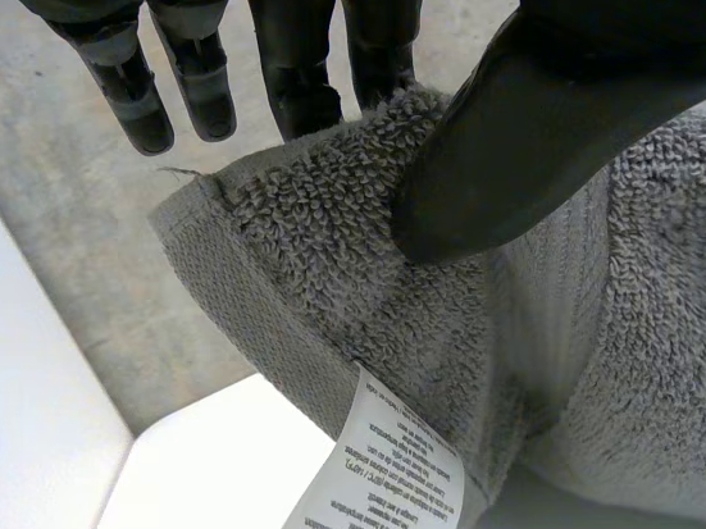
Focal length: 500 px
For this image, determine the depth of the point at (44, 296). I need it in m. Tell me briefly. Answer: The camera is 0.650m from the point at (44, 296).
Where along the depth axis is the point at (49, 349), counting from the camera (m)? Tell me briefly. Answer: Roughly 0.601m from the viewpoint.
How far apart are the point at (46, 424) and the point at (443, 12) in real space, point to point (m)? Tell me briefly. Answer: Close to 0.714m.
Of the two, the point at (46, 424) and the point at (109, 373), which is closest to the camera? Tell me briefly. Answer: The point at (46, 424), I think.
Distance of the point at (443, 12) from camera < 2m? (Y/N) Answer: Y
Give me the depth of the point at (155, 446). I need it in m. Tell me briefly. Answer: Depth: 0.638m.
